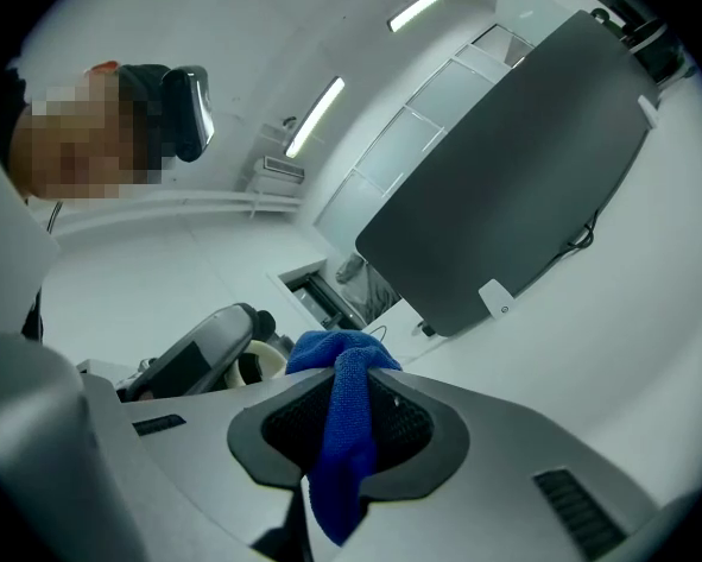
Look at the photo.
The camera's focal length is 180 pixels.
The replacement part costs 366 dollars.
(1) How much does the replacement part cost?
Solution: 366 dollars
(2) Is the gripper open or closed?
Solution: The gripper is closed on the blue cloth.
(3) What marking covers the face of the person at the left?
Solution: Blurry square pixel blocks
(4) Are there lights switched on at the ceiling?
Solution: Yes, bright strip lights are on at the ceiling.
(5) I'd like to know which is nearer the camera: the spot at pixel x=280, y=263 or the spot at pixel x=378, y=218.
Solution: The spot at pixel x=378, y=218.
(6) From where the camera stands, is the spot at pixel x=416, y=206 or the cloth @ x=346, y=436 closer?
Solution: The cloth @ x=346, y=436.
